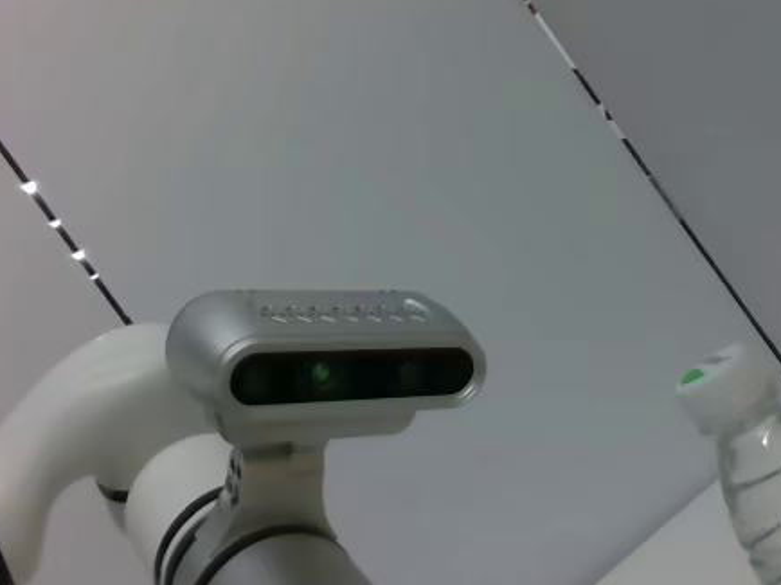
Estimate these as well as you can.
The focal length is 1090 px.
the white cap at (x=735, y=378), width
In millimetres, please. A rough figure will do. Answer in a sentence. I'd put it at 23 millimeters.
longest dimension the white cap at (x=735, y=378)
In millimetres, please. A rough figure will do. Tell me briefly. Best guess, 36 millimeters.
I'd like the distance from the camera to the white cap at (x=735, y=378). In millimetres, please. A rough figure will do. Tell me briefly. Close to 380 millimeters.
